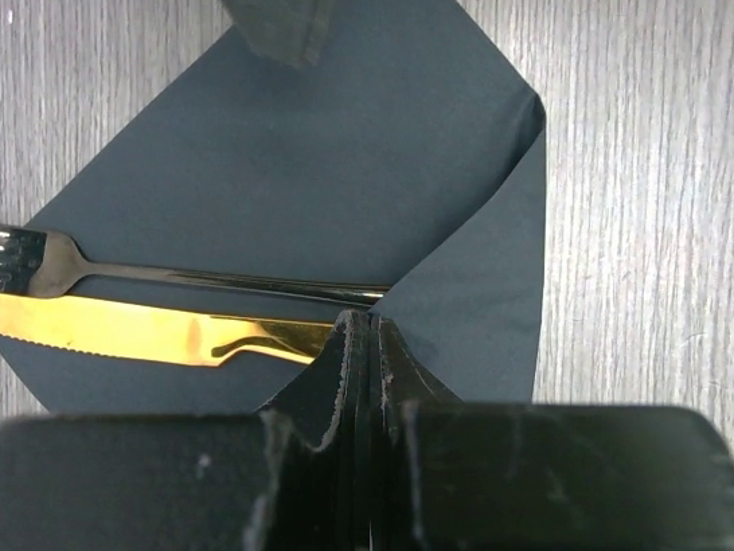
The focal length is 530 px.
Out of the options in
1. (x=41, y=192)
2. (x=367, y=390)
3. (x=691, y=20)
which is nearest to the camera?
(x=367, y=390)

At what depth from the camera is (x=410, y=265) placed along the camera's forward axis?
0.17 metres

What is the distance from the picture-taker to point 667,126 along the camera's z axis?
164 millimetres

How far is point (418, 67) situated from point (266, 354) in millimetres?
107

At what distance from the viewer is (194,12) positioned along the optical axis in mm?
175

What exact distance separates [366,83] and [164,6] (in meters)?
0.07

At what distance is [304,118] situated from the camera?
0.17 meters

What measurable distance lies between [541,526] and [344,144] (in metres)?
0.16

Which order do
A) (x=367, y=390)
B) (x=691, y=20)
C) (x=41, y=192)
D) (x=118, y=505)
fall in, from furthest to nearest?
(x=41, y=192)
(x=691, y=20)
(x=367, y=390)
(x=118, y=505)

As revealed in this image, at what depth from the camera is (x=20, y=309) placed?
185 millimetres

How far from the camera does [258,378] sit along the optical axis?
18.2 centimetres

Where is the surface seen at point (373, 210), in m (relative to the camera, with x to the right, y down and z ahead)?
(0.002, -0.022, 0.174)

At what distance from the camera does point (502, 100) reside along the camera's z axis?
0.549 ft

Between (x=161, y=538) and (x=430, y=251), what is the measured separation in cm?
14.9

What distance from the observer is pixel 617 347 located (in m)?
0.17

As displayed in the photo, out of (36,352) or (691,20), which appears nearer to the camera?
(691,20)

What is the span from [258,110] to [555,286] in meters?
0.11

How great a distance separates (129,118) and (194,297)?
0.213 ft

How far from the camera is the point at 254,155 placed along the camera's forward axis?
0.580 ft

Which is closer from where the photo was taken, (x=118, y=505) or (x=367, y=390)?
(x=118, y=505)

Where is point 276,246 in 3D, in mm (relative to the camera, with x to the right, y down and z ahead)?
(-30, -10, 179)

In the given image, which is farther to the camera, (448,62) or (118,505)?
(448,62)

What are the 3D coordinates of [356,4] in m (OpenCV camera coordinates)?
(-0.003, -0.088, 0.169)
